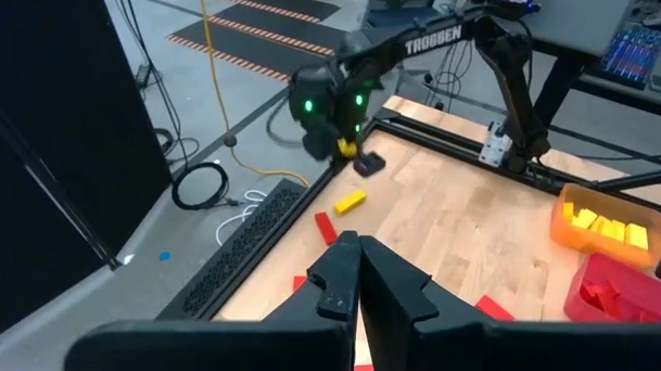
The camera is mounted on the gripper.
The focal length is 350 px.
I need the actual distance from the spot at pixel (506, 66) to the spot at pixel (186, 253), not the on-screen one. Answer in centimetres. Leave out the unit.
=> 154.3
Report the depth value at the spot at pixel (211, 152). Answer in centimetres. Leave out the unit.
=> 220.9
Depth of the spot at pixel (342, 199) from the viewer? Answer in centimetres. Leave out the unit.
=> 80.4
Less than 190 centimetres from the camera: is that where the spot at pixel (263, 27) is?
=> No
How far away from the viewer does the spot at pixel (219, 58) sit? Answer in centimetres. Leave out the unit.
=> 310.3
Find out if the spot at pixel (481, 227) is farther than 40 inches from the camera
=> No
